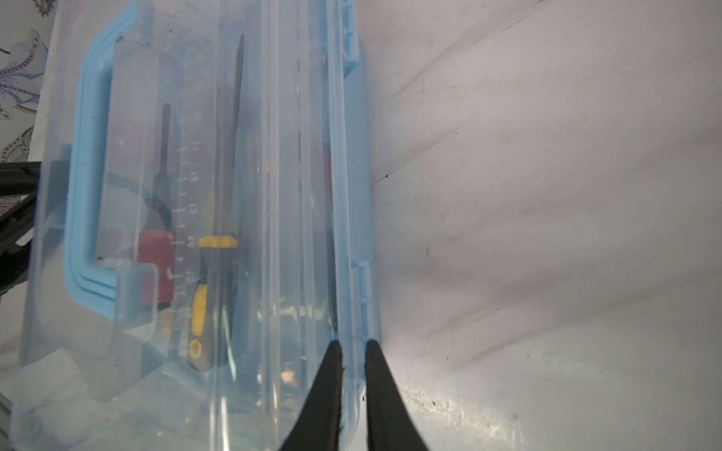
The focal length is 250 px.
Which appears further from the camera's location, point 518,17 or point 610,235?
point 518,17

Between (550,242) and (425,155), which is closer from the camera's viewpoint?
(550,242)

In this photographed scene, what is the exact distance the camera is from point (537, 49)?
162 millimetres

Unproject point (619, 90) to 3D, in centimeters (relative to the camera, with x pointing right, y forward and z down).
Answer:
(15.4, 14.5, -6.6)

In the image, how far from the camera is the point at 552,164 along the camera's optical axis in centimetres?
15.3

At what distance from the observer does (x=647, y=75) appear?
0.462 feet

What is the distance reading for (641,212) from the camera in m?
0.135

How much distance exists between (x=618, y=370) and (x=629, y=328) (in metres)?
0.021

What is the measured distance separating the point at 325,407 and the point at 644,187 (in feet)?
0.620

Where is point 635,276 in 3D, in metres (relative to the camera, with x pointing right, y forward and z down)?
(0.150, 0.133, 0.032)

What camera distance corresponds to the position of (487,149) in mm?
167

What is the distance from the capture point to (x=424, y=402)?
0.543 ft

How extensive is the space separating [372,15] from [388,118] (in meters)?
0.087

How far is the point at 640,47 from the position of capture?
14.3 centimetres

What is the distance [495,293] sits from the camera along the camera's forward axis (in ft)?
0.513

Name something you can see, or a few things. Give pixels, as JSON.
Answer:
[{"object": "yellow-and-black tool handle", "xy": [203, 304]}, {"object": "red-handled screwdriver", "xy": [156, 254]}]

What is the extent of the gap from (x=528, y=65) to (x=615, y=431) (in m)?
0.198
